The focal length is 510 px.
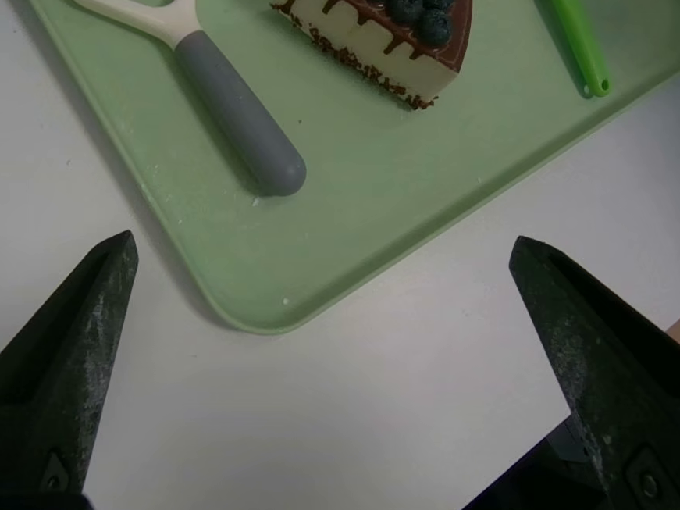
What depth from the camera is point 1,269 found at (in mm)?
202

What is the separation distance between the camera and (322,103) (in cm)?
26.5

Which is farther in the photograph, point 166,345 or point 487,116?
point 487,116

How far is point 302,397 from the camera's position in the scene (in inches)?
9.90

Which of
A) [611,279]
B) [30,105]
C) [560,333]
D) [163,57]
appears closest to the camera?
[560,333]

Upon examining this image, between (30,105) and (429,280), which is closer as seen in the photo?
(30,105)

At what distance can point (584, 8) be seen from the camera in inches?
12.70

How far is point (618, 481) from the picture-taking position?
0.088 meters

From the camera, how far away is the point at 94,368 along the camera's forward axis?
8.9 cm

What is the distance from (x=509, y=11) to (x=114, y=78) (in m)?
0.233

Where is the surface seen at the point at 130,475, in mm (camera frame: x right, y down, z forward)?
(-95, 100, 217)

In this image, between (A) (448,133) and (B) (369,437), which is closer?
(B) (369,437)

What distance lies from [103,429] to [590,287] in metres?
0.203

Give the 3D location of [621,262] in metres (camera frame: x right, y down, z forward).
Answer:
(0.177, 0.005, 0.339)

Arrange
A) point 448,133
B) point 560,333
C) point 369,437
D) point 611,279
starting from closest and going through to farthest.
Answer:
point 560,333 → point 369,437 → point 448,133 → point 611,279

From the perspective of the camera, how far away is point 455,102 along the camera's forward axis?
296 millimetres

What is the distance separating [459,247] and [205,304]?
0.145m

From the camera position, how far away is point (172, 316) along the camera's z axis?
0.751 feet

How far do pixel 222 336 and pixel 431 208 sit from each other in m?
0.133

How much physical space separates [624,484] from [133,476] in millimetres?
202

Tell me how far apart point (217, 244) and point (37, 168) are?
0.087 metres

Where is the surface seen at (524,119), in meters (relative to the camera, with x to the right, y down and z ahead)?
(0.108, -0.081, 0.314)

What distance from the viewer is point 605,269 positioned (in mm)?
334
